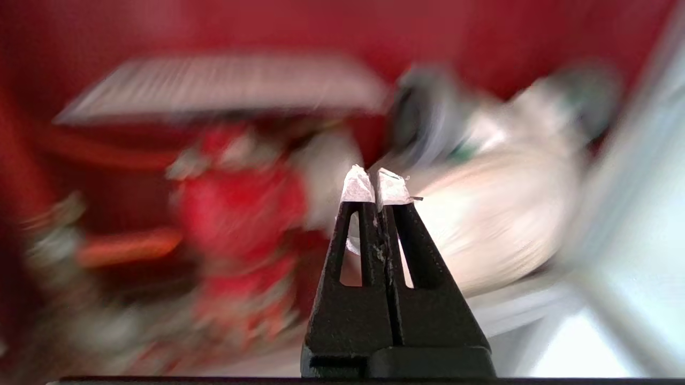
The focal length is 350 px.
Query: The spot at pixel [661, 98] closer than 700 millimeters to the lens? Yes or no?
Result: Yes.
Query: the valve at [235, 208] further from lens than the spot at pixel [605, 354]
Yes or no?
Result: No.
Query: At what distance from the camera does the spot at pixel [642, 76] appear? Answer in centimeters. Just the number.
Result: 38.5
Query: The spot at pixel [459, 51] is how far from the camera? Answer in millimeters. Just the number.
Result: 391
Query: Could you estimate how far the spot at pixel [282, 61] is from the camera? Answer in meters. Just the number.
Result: 0.328
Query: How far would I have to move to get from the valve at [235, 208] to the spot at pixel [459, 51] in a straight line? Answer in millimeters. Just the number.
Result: 297
